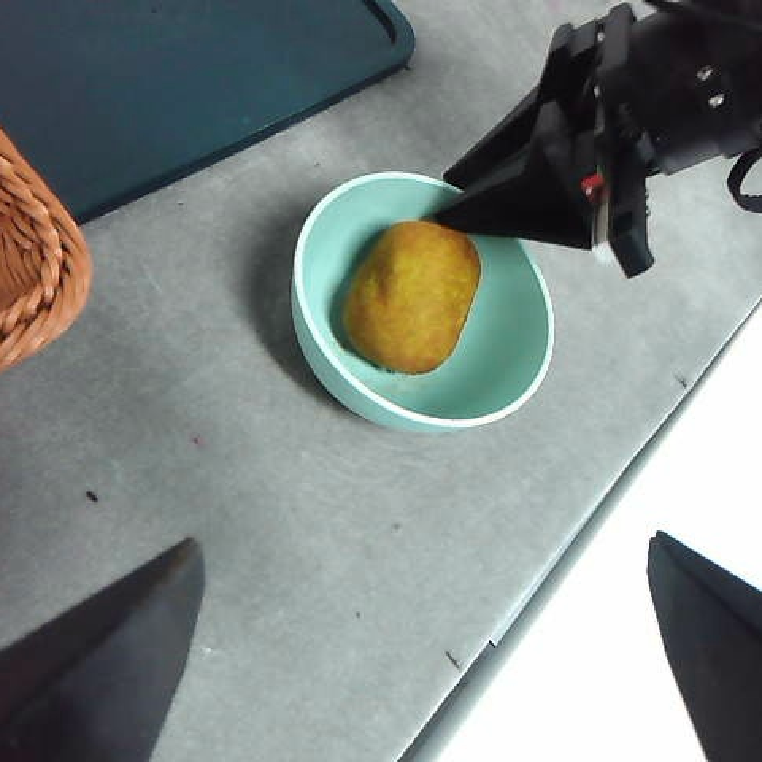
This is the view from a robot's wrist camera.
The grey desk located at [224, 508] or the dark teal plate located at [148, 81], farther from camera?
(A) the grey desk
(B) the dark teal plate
(B)
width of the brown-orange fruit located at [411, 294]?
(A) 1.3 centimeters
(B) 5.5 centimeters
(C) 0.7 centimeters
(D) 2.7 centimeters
(B)
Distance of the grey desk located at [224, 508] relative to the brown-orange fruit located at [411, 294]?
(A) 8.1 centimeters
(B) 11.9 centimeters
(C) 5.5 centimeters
(B)
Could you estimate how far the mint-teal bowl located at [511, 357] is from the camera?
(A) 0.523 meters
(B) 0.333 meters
(B)
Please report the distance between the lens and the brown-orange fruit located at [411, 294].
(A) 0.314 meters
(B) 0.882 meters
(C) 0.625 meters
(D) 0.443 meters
(A)
